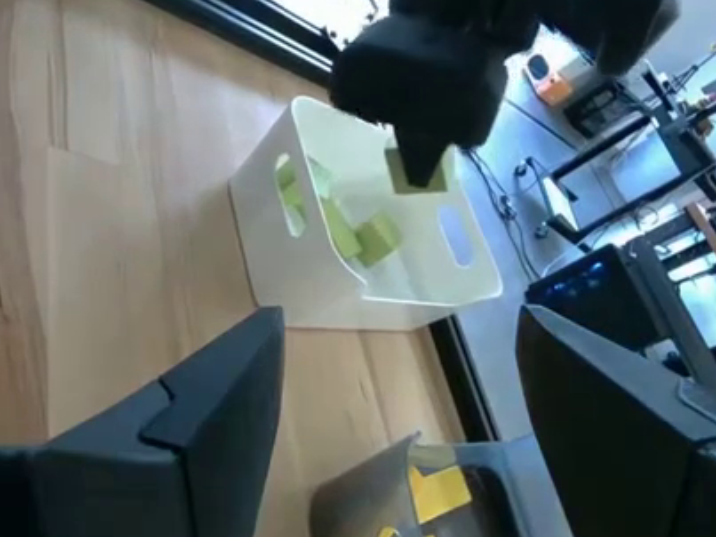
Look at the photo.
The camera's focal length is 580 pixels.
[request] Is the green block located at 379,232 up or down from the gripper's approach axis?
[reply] down
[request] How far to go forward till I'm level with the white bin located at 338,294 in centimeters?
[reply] 21.9
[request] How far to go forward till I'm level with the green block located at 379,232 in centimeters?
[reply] 34.9
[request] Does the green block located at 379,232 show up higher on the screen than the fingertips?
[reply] yes
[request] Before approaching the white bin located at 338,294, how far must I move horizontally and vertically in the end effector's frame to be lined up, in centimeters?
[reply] left 1.9; down 10.3
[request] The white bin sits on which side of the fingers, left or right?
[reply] left
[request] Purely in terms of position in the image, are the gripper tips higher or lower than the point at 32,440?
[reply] higher
